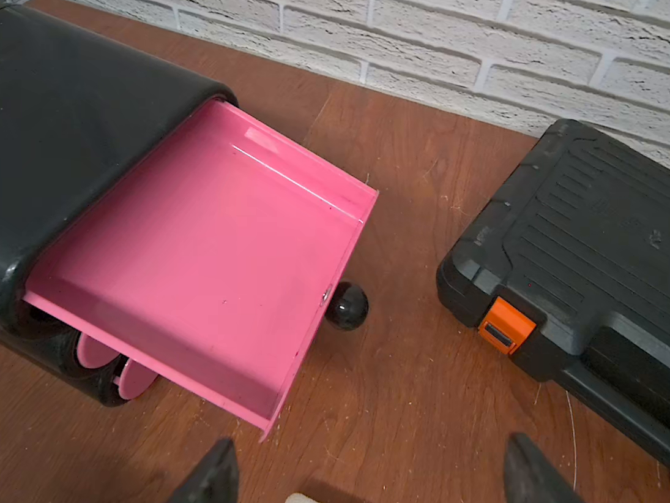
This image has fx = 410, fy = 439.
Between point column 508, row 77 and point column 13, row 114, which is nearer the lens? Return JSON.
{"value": "point column 13, row 114"}
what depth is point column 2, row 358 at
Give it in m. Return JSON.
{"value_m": 0.371}
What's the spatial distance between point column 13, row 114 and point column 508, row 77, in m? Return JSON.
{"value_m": 0.515}
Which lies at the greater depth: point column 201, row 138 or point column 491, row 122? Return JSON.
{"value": "point column 491, row 122"}
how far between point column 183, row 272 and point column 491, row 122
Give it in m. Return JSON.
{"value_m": 0.481}
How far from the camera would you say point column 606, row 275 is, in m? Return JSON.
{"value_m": 0.343}
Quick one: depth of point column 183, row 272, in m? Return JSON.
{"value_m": 0.273}
